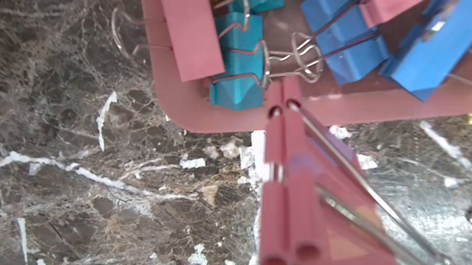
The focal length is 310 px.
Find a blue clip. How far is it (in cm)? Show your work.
Position in the image: (437, 42)
Edge pixels: (419, 25), (461, 57)
Span in pixels = sqrt((461 - 419)^2 + (57 - 25)^2) = 53 px
True span: about 2.6 cm
Distance = focal length * true span / span in pixels = 310 * 2.6 / 53 = 15.2 cm
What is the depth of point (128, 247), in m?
0.236
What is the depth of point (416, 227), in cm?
20.5
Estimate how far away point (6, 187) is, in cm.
23.9
